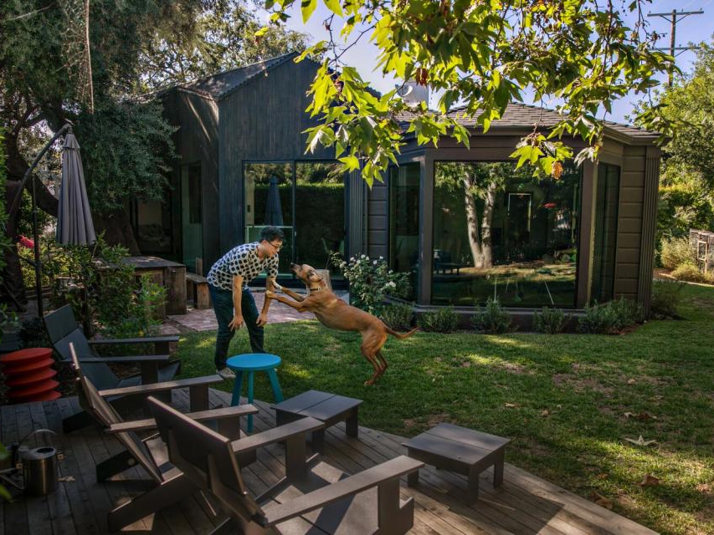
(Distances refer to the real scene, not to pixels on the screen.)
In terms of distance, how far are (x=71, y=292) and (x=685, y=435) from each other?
642 cm

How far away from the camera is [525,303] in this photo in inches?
351

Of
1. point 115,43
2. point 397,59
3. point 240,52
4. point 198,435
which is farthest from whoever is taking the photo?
point 240,52

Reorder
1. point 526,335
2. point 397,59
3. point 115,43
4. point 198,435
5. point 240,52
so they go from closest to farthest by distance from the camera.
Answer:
point 198,435 < point 397,59 < point 526,335 < point 115,43 < point 240,52

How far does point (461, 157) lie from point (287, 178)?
15.9ft

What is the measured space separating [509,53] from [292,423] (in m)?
3.15

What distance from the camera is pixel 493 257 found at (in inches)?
349

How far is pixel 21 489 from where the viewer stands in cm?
339

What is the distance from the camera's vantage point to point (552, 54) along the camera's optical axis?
3.67m

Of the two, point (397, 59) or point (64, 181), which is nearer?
point (397, 59)

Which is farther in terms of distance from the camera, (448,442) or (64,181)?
(64,181)

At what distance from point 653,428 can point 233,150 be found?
9989 mm

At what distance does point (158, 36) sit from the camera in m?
11.0

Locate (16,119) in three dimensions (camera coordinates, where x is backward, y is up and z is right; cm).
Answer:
(-1038, 275, -629)

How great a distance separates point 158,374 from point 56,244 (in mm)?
3783

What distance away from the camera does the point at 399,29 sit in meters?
2.95

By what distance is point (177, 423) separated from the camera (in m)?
2.49

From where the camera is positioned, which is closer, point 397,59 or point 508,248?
point 397,59

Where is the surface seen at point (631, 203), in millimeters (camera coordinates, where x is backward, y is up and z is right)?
(-9463, 1092, 4682)

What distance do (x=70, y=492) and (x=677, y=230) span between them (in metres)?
18.2

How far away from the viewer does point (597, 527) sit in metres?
3.13

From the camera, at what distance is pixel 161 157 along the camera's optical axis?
1395 cm

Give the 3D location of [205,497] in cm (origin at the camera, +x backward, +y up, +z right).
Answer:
(-300, -123, -81)
